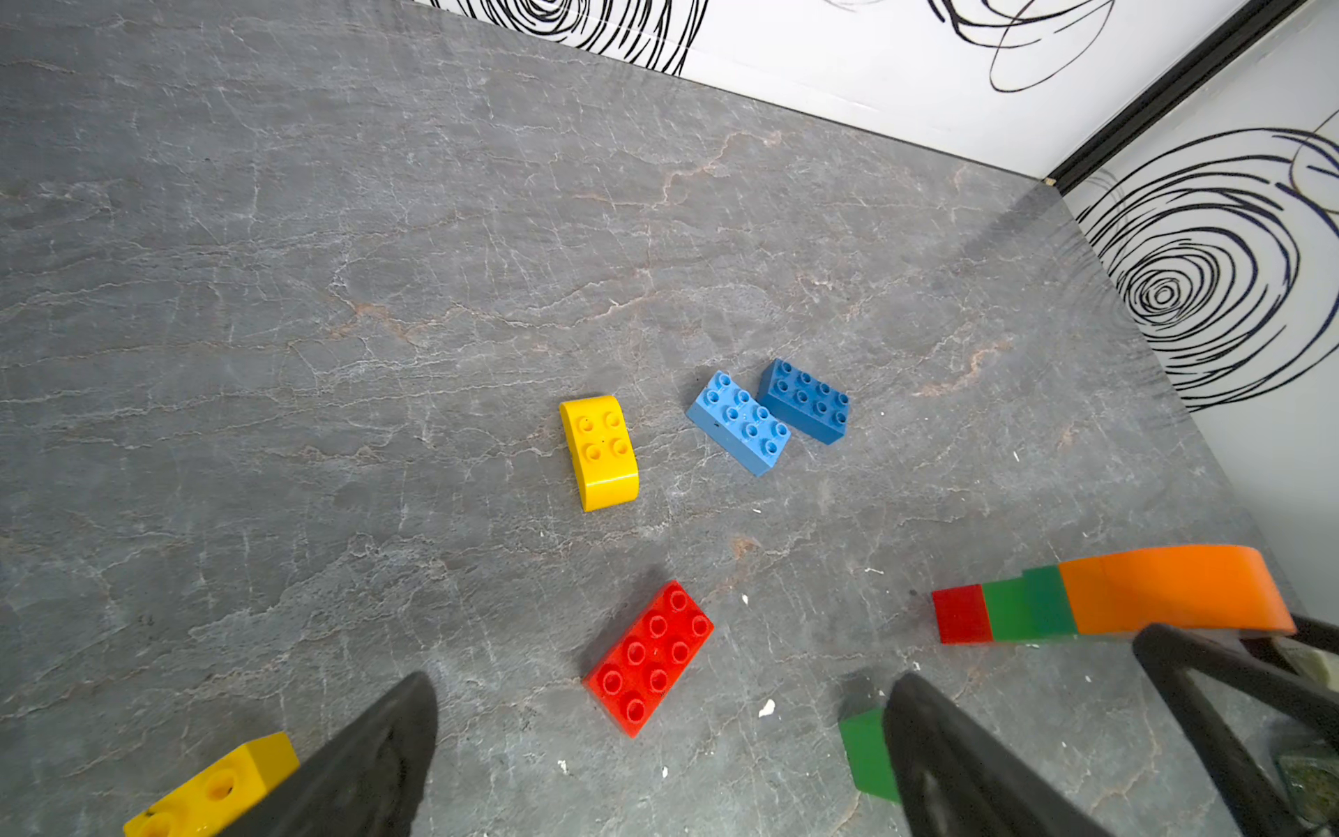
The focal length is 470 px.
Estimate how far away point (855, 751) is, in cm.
25.5
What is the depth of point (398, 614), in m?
0.217
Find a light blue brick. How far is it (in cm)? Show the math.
Location: (727, 413)
Opposite edges: (702, 391), (778, 457)
Size in pixels = √((778 - 702)² + (457 - 391)²) = 101 px
Physical size ≈ 6.3 cm
Distance from the camera = focal length × physical size / size in pixels = 470 × 6.3 / 101 = 29.3 cm
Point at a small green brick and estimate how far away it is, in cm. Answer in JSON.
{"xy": [862, 730], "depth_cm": 25.3}
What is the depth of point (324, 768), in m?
0.067
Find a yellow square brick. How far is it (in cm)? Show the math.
Location: (593, 416)
Opposite edges: (589, 399), (614, 504)
Size in pixels = √((614 - 589)² + (504 - 399)²) = 108 px
Physical size ≈ 5.9 cm
Distance from the camera = focal length × physical size / size in pixels = 470 × 5.9 / 108 = 25.7 cm
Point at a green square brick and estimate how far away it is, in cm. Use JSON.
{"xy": [1048, 600], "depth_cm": 24.8}
